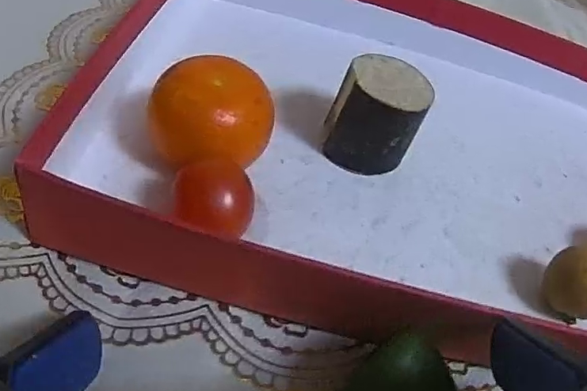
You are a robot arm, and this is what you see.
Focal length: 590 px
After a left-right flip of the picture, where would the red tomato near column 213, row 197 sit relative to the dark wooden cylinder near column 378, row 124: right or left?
Right.
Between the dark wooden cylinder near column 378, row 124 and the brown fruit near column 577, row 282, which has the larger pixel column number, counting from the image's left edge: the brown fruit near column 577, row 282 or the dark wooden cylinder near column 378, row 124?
The brown fruit.
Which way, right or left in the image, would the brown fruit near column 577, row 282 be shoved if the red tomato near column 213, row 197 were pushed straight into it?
Right.
